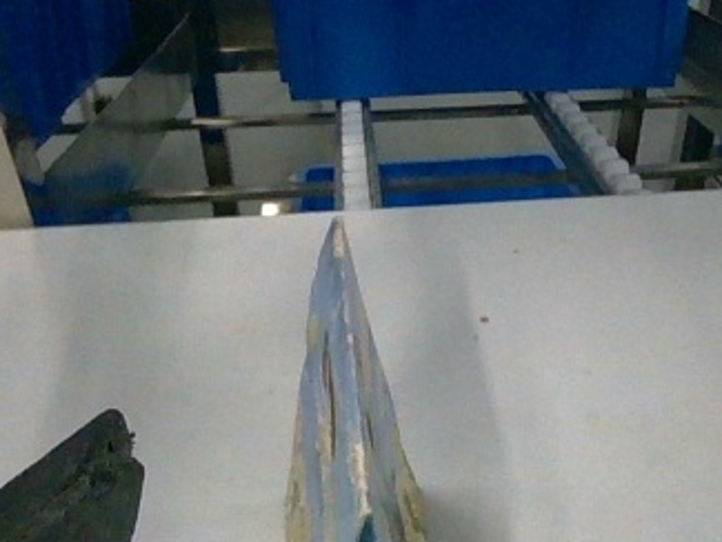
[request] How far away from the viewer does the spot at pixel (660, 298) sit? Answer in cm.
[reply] 49.1
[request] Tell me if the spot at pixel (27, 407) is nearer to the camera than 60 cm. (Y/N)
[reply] Y
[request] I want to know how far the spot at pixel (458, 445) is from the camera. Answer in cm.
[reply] 41.8
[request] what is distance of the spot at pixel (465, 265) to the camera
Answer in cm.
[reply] 52.2
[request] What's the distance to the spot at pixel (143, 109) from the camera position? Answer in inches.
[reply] 36.6
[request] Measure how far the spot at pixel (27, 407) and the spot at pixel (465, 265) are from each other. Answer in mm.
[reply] 247
